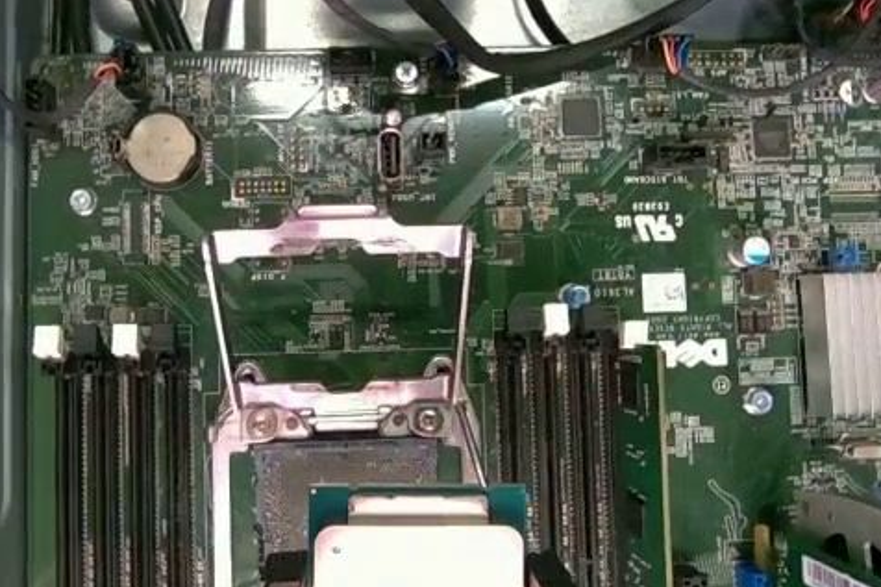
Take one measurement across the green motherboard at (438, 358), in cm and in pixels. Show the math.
Actual size ≈ 21.6 cm
Endpoints: (39, 358), (802, 358)
Size in the image = 802 - 39 = 763 px
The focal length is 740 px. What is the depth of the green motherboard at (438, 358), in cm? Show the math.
Depth = focal length * actual size / size in the image = 740 * 21.6 / 763 = 20.9 cm
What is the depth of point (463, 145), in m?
0.217
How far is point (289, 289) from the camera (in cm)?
21.2
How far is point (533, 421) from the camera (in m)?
0.208
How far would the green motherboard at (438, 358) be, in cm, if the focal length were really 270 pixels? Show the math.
Depth = focal length * actual size / size in the image = 270 * 21.6 / 763 = 7.6 cm
